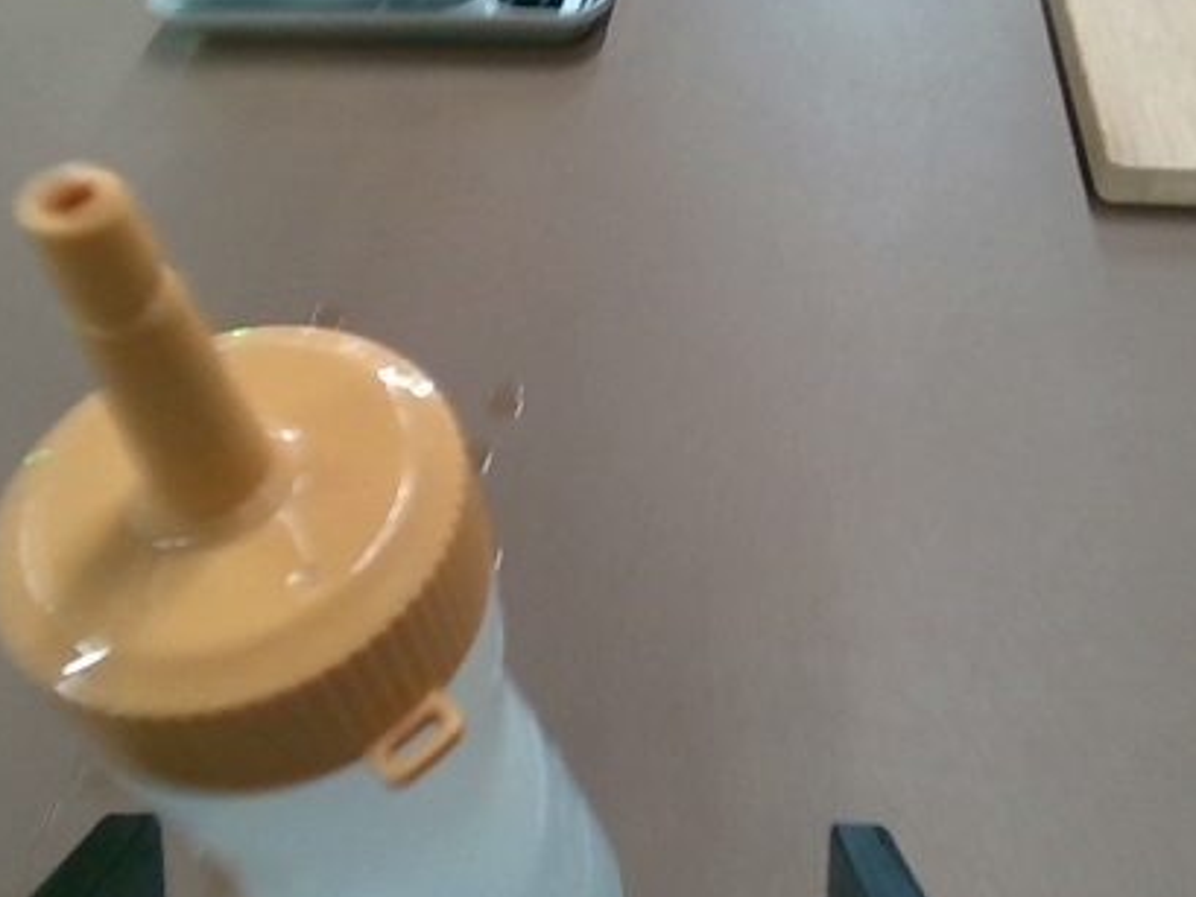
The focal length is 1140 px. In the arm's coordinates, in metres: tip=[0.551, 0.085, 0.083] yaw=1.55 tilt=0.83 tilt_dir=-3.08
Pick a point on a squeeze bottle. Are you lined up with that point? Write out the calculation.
Squeeze bottle: pixel (326, 720)
Spot straight below the gripper: (506, 845)
Offset right in the picture ≈ -0.011 m
Offset up in the picture ≈ -0.008 m (measured in the arm's xy plane; from this camera angle, the point appears above the landing spot)
Picture right, in the arm's axes = (cos(yaw), sin(yaw)) = (cos(1.55), sin(1.55)) = (0.021, 1.000)
Picture up, in the arm's axes = (-sin(yaw), cos(yaw)) = (-1.000, 0.021)
Move = offset right · picture right + offset up · picture up = -0.011 · (0.021, 1.000) + (-0.008) · (-1.000, 0.021) = (0.008, -0.011) m
Goal = tip + move = (0.551, 0.085) + (0.008, -0.011) = (0.559, 0.074) m
Distance to move = √(0.008² + (-0.011)²) = 0.014 m
Lined up (within 0.02 m)? 0.014 < 0.02, so yes
